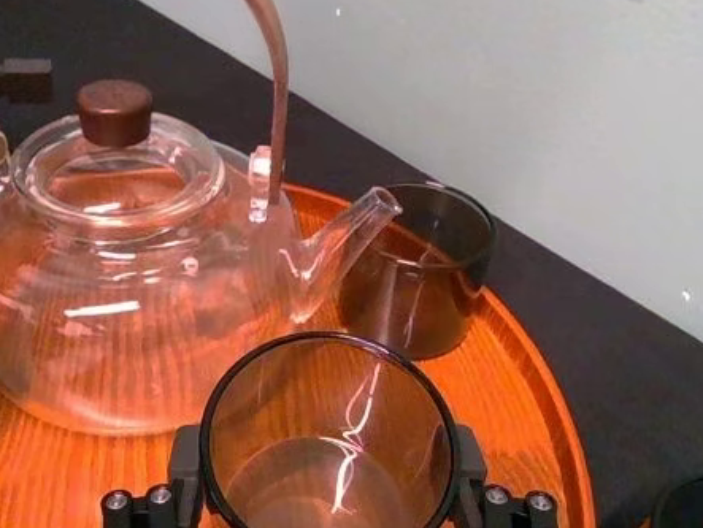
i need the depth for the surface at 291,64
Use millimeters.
536 mm

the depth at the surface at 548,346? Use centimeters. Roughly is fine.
33 cm

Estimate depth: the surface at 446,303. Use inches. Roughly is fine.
11 in

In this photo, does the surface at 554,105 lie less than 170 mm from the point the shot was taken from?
no

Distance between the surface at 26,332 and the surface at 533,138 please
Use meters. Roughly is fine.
0.30 m

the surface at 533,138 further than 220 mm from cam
yes

